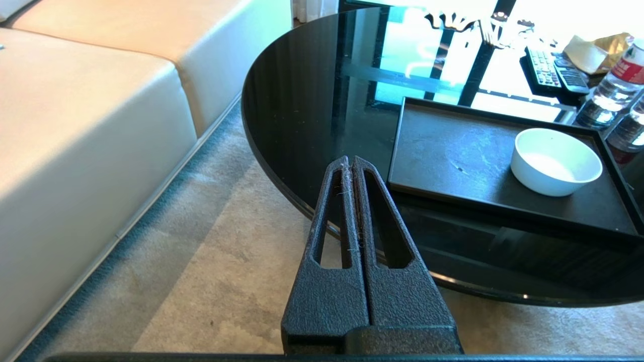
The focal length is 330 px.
### Point column 158, row 128 farther than point column 38, row 122 by, in centimetres?
20.2 cm

### What is the depth value of point column 609, row 281, in centimetres?
40.5 cm

### What is the depth value of point column 129, row 44, in centimetres?
86.6 cm

### For the log: distance between point column 129, row 44 and point column 609, row 281, in centimetres?
109.9 cm

### How far is point column 544, row 236 from me, looking through this camera, in centimetres?
44.9 cm

### How much is the distance from point column 598, row 296 to point column 538, row 66, in centimetres?
58.2 cm

### Check whether point column 538, row 66 lies at a greater depth than point column 598, row 296. (yes/no)
Yes

